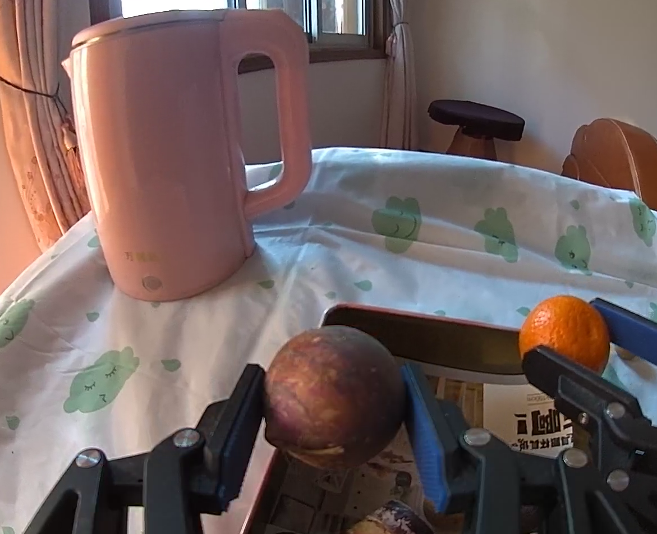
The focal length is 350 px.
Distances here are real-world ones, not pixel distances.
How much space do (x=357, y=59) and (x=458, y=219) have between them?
176.7 cm

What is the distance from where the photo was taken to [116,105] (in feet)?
0.570

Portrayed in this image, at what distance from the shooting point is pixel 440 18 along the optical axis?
181.3cm

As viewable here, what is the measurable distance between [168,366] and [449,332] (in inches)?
6.90

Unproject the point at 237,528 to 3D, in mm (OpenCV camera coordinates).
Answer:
(-44, 125, 125)

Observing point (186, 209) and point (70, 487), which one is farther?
point (186, 209)

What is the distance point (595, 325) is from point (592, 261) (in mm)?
233

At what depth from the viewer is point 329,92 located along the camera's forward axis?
1.574 meters

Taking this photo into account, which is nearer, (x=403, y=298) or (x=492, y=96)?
(x=403, y=298)

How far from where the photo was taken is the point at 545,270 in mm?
269

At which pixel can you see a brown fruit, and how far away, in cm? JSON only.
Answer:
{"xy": [334, 388], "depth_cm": 8.9}

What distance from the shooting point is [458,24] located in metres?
1.788

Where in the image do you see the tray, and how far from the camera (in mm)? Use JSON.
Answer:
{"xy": [419, 336], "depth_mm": 182}

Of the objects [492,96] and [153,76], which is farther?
[492,96]

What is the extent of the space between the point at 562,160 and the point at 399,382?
2567mm

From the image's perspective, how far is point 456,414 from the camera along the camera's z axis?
0.086m

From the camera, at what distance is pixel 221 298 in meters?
0.257

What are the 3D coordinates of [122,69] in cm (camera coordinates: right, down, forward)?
(-12.9, -12.6, 16.0)

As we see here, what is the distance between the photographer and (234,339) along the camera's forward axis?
0.222 meters

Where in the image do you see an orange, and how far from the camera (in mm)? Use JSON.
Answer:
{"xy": [565, 331], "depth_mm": 113}
